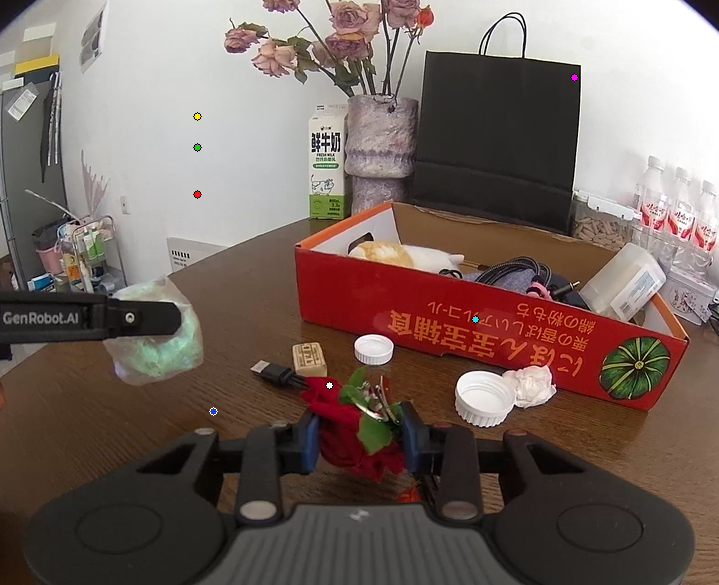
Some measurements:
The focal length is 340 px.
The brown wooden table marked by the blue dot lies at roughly 20.5 centimetres from the camera.
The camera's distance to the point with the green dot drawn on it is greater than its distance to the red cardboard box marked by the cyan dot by 68.1 centimetres.
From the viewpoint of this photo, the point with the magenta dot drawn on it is 34.3 centimetres away.
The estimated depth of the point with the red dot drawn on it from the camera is 99.2 centimetres.
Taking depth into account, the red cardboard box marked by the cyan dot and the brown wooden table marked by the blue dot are 19.3 centimetres apart.
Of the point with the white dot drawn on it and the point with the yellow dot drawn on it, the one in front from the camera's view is the point with the white dot drawn on it.
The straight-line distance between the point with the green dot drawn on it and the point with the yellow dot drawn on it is 10.3 centimetres.
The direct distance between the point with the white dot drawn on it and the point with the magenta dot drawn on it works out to 51.6 centimetres.
